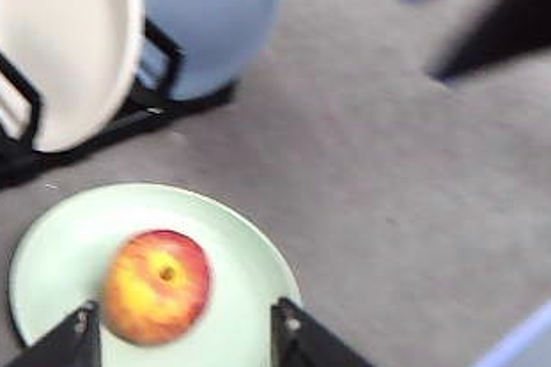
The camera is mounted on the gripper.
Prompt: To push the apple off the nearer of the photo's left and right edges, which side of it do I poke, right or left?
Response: right

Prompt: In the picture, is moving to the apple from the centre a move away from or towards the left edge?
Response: towards

